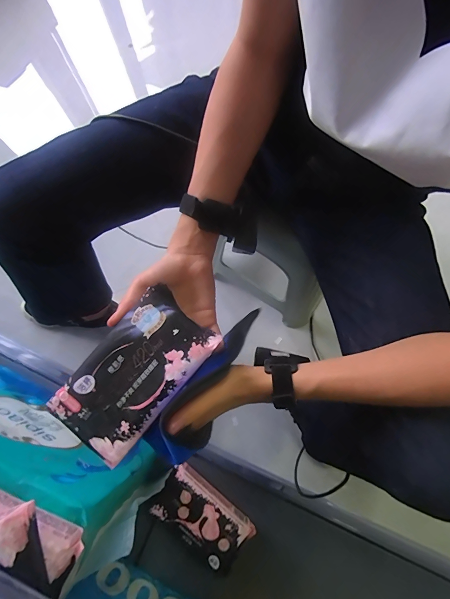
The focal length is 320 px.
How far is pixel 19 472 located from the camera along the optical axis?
1.247 feet

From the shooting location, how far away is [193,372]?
325mm

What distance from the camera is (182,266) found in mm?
374

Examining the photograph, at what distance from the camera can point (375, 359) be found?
0.33 m

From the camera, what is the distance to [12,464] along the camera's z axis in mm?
388

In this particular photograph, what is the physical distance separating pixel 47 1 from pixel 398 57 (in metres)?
1.94

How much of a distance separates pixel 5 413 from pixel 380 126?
1.993 feet

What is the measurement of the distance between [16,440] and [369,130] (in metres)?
0.54

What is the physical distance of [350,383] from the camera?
1.067ft

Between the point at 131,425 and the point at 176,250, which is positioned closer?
the point at 131,425

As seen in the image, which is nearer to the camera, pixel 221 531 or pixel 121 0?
pixel 221 531

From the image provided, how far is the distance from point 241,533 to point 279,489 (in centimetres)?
14.8

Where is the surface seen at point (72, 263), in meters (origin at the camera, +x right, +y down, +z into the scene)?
(-0.256, -0.060, 0.536)

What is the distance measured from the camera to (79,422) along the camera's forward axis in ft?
1.06

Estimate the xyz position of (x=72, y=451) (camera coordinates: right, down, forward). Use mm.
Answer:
(-222, 221, 466)

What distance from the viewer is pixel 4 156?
66.08 inches

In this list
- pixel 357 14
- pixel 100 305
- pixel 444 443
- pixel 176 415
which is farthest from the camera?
pixel 100 305

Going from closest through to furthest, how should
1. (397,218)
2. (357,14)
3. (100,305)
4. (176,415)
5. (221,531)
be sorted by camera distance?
(357,14) → (176,415) → (397,218) → (221,531) → (100,305)

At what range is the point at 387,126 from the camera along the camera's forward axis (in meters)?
0.23

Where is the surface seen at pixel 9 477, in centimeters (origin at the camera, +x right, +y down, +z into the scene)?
(-25.0, 20.6, 37.1)

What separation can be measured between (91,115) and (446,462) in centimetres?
258.5

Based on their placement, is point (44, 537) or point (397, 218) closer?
point (44, 537)

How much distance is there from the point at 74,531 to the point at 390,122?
0.49 meters
